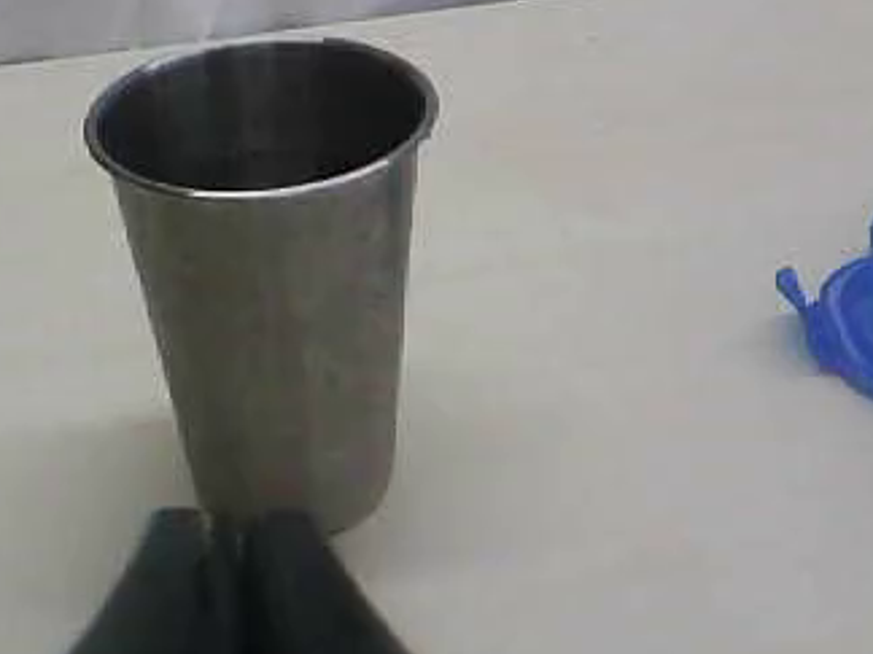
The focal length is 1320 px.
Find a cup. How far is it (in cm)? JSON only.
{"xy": [254, 154], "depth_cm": 37.6}
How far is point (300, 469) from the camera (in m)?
0.36
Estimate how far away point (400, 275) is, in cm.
33.8
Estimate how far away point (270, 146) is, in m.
0.38
